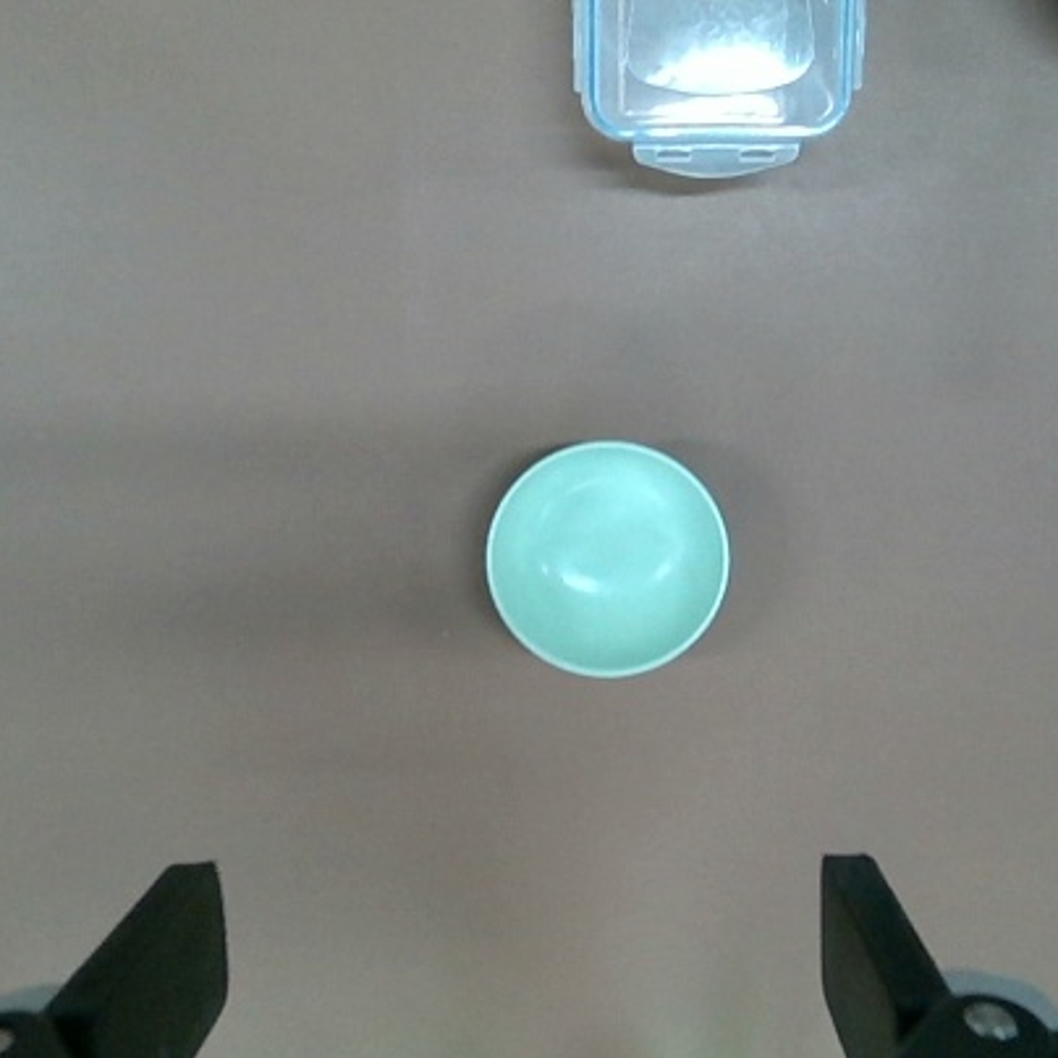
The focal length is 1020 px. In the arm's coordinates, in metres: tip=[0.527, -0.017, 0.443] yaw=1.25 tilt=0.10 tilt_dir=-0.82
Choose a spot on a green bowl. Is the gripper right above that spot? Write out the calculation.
Green bowl: pixel (611, 543)
Spot straight below the gripper: (597, 465)
Error right in the picture: about 0.007 m
Error up in the picture: about -0.047 m
Picture right, in the arm's axes = (cos(yaw), sin(yaw)) = (cos(1.25), sin(1.25)) = (0.315, 0.949)
Picture up, in the arm's axes = (-sin(yaw), cos(yaw)) = (-0.949, 0.315)
Move = error right * picture right + error up * picture up = 0.007 * (0.315, 0.949) + (-0.047) * (-0.949, 0.315) = (0.047, -0.008) m
Target = tip + move = (0.527, -0.017) + (0.047, -0.008) = (0.574, -0.025) m
Distance to move = sqrt(0.047^2 + (-0.008)^2) = 0.048 m
Lined up (within 0.02 m)? 0.048 >= 0.02, so no
